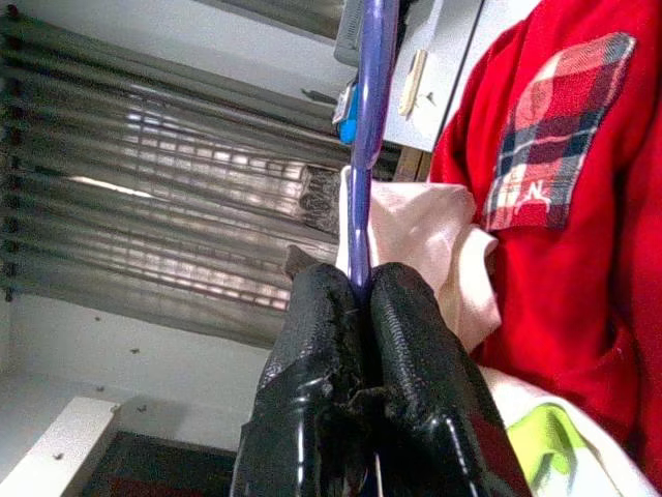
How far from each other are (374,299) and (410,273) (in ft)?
0.034

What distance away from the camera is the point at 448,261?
9.06 inches

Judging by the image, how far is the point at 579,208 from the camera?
0.570 ft

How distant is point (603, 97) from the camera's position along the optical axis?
0.182 meters

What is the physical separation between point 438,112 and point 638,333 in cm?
56.5

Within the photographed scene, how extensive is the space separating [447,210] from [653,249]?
101mm

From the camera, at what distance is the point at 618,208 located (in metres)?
0.177

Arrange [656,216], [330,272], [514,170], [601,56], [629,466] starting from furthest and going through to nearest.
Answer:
1. [514,170]
2. [601,56]
3. [656,216]
4. [629,466]
5. [330,272]

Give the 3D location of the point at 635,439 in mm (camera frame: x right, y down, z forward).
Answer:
(110, 69, 152)

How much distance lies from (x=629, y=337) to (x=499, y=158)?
12.5 cm

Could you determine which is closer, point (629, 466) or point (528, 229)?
point (629, 466)

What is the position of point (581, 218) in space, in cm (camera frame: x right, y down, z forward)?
(10.4, -1.2, 17.3)

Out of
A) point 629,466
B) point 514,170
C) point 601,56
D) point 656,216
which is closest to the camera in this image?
point 629,466

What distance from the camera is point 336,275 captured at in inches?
3.34

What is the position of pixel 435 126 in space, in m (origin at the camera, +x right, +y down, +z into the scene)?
(0.165, -0.188, 0.656)

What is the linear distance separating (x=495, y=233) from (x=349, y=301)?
0.181 meters

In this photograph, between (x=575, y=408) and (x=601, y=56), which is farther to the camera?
(x=601, y=56)

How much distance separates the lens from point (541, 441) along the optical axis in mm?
153

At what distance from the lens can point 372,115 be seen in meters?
0.083

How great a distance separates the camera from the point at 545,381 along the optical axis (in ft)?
0.576

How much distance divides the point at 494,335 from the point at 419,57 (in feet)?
2.474

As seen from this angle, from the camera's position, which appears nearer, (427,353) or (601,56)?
(427,353)

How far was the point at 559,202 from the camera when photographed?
18.1 cm
